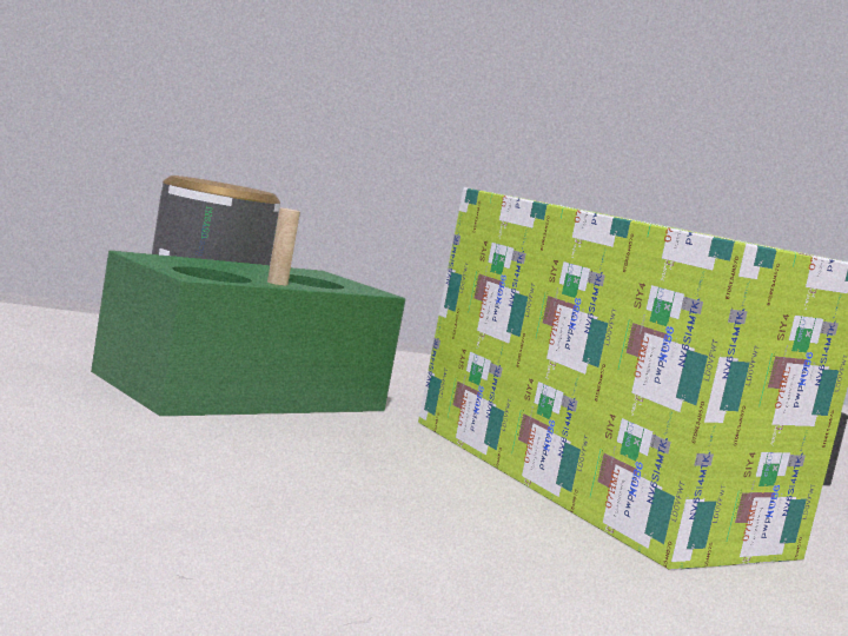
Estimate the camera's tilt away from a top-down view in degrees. 82 degrees
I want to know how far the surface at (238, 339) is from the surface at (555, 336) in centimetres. 16cm
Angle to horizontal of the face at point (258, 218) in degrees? 90 degrees
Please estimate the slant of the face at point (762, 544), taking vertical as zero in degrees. 0 degrees
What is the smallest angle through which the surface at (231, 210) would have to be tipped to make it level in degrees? 90 degrees
